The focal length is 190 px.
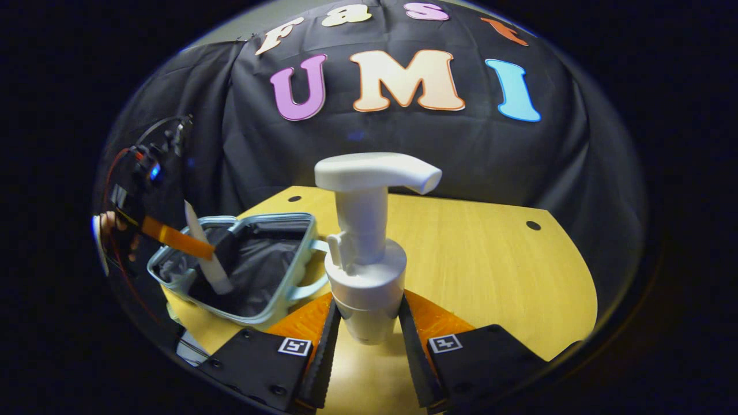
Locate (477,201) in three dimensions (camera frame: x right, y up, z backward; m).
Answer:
(0.391, 0.047, -0.589)

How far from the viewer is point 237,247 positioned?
0.38 metres

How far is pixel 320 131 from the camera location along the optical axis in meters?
0.64

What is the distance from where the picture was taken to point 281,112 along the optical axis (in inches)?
24.51

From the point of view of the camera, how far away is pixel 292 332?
75 mm

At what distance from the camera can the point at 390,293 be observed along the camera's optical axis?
0.295ft

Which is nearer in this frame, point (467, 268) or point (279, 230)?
point (467, 268)

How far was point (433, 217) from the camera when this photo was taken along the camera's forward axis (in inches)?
20.52

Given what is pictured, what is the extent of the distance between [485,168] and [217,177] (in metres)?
1.26

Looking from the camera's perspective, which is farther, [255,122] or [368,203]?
[255,122]

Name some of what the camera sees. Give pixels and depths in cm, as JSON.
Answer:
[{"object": "white pump bottle", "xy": [365, 254], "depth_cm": 8.7}]

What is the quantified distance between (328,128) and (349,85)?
211 millimetres

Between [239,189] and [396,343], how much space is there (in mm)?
1076

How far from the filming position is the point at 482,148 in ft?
1.60

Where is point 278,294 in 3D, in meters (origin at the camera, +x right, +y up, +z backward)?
(-0.138, -0.140, -0.229)

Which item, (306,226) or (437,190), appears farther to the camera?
(437,190)

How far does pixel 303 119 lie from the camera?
62.0cm
